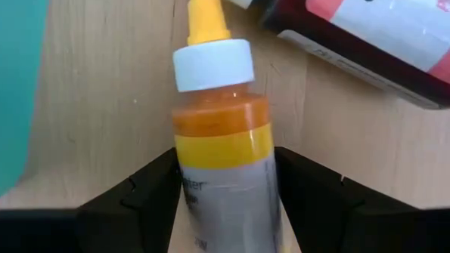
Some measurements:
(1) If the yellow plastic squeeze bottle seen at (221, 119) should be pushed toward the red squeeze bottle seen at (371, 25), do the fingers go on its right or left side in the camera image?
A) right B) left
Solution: B)
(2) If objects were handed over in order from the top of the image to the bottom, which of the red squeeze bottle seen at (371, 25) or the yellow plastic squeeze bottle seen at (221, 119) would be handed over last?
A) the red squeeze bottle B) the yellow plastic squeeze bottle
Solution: B)
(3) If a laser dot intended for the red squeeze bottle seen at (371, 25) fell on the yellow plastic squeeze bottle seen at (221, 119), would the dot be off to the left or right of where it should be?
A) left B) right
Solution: A)
